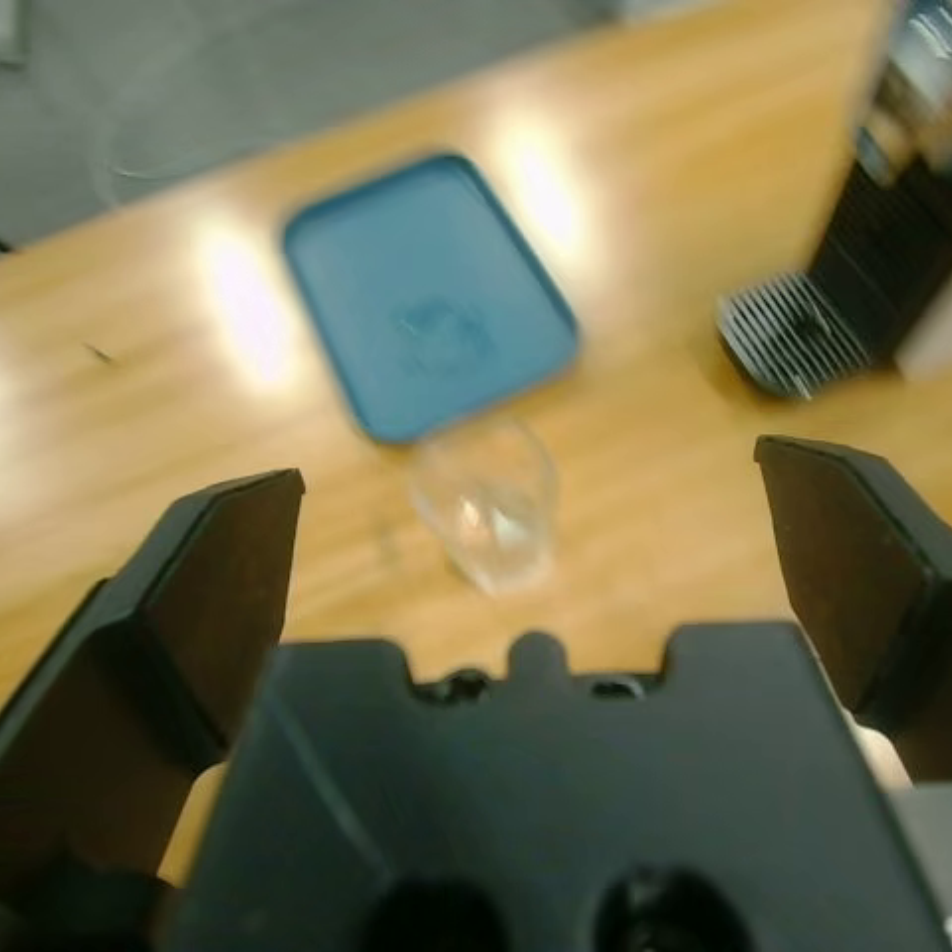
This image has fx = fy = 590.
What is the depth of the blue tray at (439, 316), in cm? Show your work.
True size ≈ 16.9 cm
Opposite edges: (323, 341), (528, 247)
Size in pixels = √((528 − 323)² + (341 − 247)²) = 226 px
Depth = focal length × true size / size in pixels = 590 × 16.9 / 226 = 44.1 cm
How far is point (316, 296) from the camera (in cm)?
44.8
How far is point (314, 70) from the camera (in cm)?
172.6
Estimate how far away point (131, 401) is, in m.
0.428
